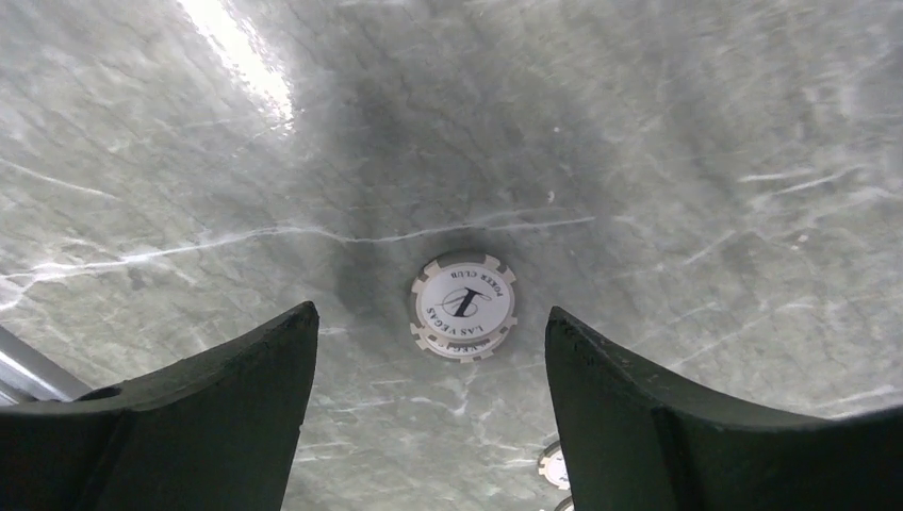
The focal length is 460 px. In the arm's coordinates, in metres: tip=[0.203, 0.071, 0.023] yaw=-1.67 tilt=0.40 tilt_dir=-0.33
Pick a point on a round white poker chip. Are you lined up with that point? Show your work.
Round white poker chip: at (462, 290)
Going straight down, the gripper lands at: (429, 290)
Offset right in the picture ≈ 0.012 m
Offset up in the picture ≈ 0.000 m
Picture right, in the arm's axes = (cos(yaw), sin(yaw)) = (cos(-1.67), sin(-1.67)) = (-0.099, -0.995)
Picture up, in the arm's axes = (-sin(yaw), cos(yaw)) = (0.995, -0.099)
Move = offset right × picture right + offset up × picture up = 0.012 × (-0.099, -0.995) + 0.000 × (0.995, -0.099) = (-0.001, -0.012) m
New position = tip + move = (0.203, 0.071) + (-0.001, -0.012) = (0.202, 0.059) m
Distance to move = √((-0.001)² + (-0.012)²) = 0.012 m
Lined up (within 0.02 m)? 0.012 < 0.02, so yes
